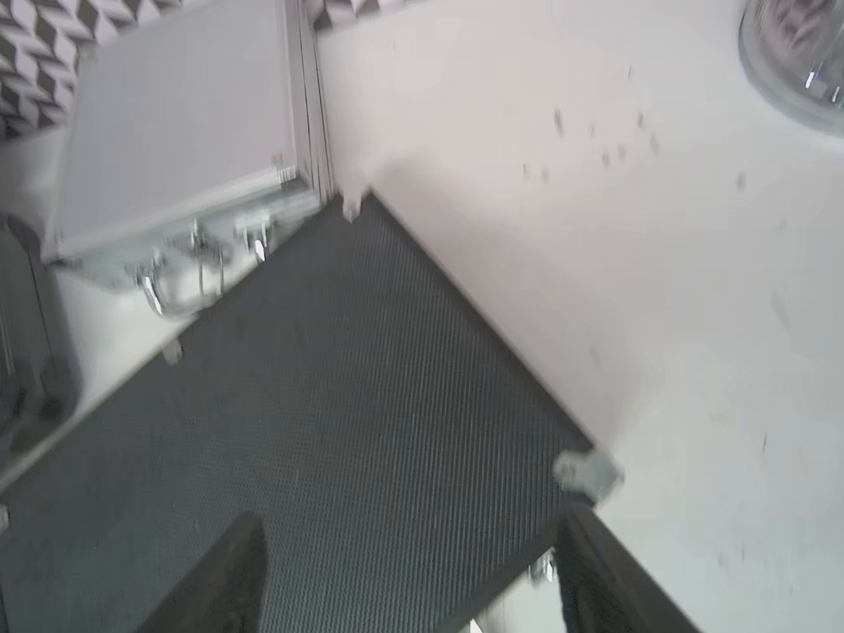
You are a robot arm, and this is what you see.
In gripper coordinates, the offset from the fingertips to the small silver case at (194,172) is 118 millimetres left, 14 millimetres up and 228 millimetres forward.
